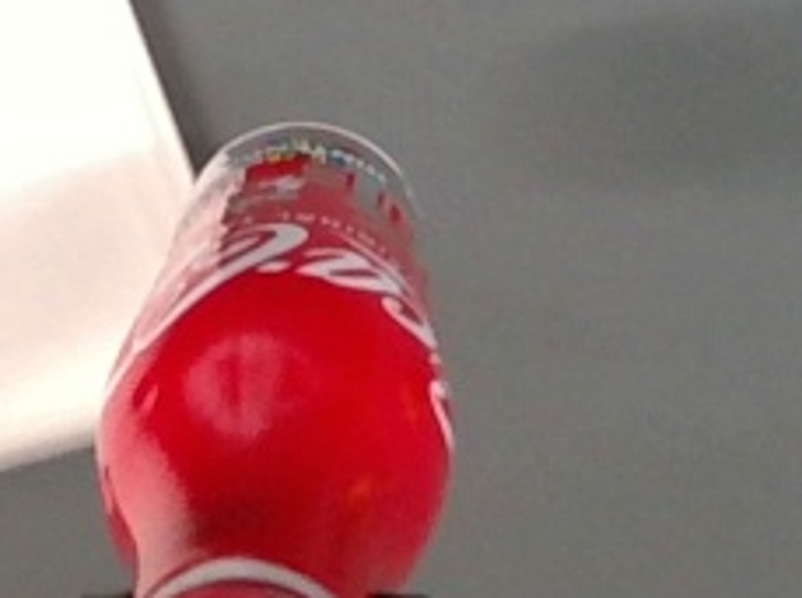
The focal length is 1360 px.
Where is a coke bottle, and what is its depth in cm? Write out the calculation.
Position in the image: (274, 386)
Edge pixels: (111, 524), (433, 532)
Size in pixels = √((433 - 111)² + (532 - 524)²) = 322 px
Actual size ≈ 4.4 cm
Distance from the camera = focal length × actual size / size in pixels = 1360 × 4.4 / 322 = 18.6 cm
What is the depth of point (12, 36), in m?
0.433
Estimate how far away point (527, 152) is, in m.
0.446
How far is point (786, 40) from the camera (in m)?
0.432
